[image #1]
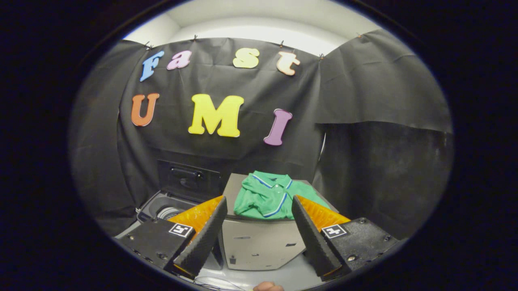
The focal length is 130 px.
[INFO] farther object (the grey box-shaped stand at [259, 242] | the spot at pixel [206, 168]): The spot at pixel [206, 168].
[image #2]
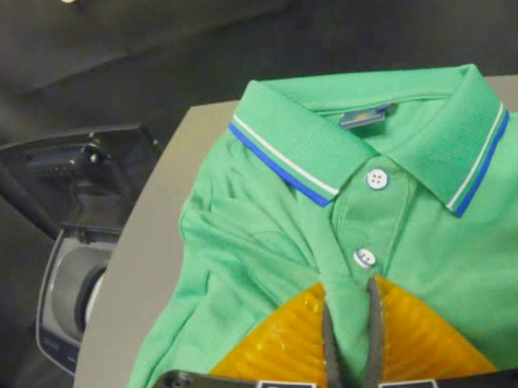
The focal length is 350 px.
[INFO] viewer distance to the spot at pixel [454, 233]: 13.8 centimeters.
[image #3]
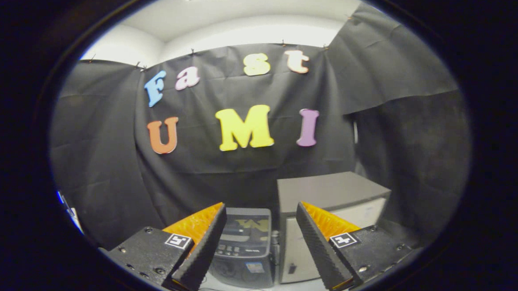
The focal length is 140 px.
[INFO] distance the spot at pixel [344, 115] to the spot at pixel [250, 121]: 69.1 centimeters.
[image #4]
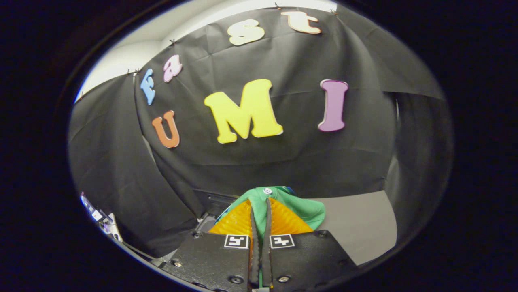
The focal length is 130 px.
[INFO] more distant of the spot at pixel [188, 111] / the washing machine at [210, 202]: The spot at pixel [188, 111].
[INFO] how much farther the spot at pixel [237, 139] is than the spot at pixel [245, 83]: 14.0 centimeters.
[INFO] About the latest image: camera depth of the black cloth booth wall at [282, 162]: 68.6 centimeters.
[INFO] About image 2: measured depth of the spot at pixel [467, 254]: 13.0 centimeters.
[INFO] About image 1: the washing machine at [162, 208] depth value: 49.1 centimeters.
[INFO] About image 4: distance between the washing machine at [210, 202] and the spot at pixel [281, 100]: 62.6 centimeters.
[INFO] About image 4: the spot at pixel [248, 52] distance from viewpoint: 46.5 centimeters.
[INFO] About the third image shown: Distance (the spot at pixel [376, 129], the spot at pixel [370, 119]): 8.8 centimeters.
